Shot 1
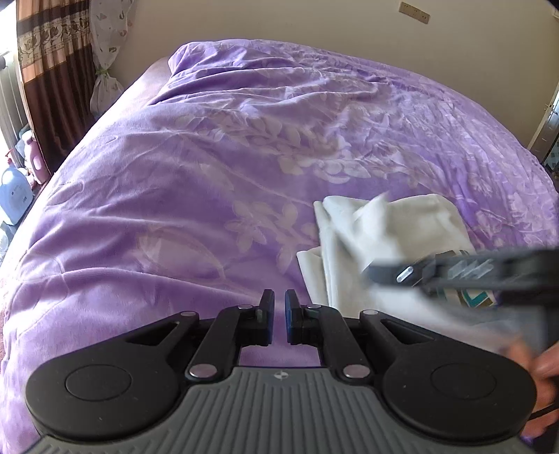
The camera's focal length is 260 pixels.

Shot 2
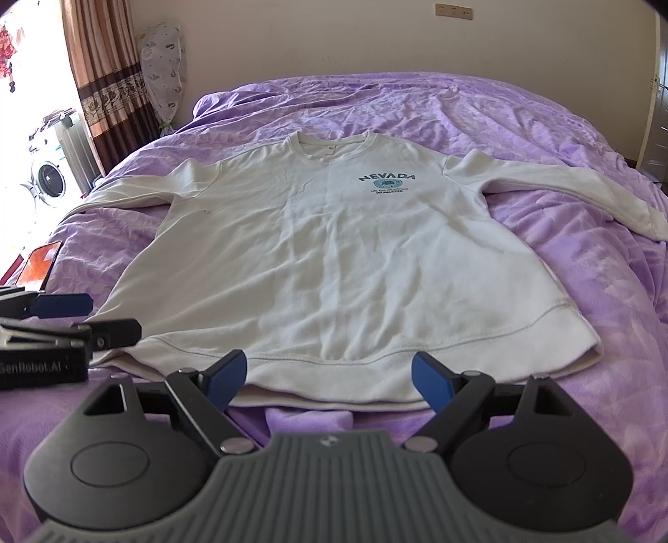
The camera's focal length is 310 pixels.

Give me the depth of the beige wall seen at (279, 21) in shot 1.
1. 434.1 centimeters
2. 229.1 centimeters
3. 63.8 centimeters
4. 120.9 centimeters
4. 120.9 centimeters
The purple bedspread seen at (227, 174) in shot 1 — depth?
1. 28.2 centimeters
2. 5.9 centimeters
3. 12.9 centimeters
1. 28.2 centimeters
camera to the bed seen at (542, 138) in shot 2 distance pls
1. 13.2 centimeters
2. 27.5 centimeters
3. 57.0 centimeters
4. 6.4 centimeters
3. 57.0 centimeters
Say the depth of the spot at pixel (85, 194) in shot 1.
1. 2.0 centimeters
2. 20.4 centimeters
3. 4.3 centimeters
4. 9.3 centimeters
2. 20.4 centimeters
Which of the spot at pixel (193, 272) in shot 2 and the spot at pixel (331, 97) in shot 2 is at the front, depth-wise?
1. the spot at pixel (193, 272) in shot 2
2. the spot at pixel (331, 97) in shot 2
1. the spot at pixel (193, 272) in shot 2
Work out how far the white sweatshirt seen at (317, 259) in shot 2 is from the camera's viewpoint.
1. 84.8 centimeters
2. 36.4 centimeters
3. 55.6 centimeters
2. 36.4 centimeters
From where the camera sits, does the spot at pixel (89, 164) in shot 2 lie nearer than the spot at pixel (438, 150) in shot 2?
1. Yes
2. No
2. No
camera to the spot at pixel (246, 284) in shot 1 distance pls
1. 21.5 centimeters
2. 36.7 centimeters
1. 21.5 centimeters
